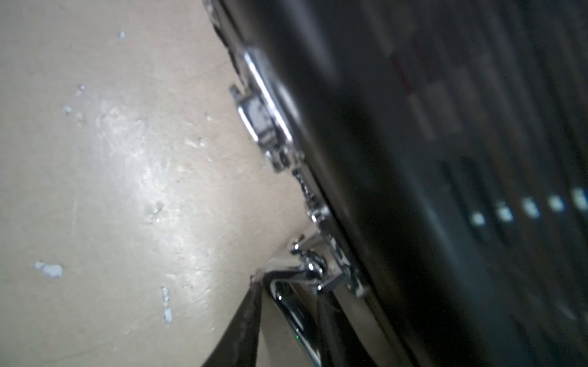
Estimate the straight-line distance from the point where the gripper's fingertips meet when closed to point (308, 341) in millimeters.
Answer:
20

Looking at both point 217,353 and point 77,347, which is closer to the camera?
point 217,353

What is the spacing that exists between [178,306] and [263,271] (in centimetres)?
4.2

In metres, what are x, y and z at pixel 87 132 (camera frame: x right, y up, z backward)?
(-0.088, 0.020, -0.089)

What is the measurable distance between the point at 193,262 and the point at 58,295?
58 millimetres

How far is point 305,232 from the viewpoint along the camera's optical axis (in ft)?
0.324

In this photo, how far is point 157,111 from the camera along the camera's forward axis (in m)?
0.092

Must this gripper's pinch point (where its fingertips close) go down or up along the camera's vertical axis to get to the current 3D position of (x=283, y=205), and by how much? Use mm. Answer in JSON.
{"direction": "up", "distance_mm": 40}

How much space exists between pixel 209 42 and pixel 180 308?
116mm

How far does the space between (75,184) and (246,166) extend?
7.4 cm

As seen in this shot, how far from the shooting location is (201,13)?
0.301ft

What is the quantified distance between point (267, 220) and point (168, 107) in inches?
2.59

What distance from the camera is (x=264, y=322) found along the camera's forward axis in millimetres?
101

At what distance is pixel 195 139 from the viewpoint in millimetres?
94

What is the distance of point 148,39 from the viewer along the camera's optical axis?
0.090 meters

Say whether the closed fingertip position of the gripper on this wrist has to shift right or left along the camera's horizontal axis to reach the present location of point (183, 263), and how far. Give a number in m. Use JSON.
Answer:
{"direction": "left", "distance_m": 0.051}

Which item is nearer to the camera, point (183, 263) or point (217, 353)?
point (217, 353)

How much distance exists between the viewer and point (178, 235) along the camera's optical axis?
0.095m

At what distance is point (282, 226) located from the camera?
101 millimetres

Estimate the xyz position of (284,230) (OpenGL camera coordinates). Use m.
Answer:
(-0.003, -0.022, -0.101)

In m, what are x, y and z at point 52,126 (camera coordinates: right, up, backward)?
(-0.101, 0.022, -0.087)

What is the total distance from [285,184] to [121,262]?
0.266ft

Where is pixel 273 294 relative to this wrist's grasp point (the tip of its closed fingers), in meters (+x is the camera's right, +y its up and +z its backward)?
(-0.009, 0.003, 0.000)

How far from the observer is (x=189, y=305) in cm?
9.8

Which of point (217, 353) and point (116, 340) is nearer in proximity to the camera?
point (217, 353)
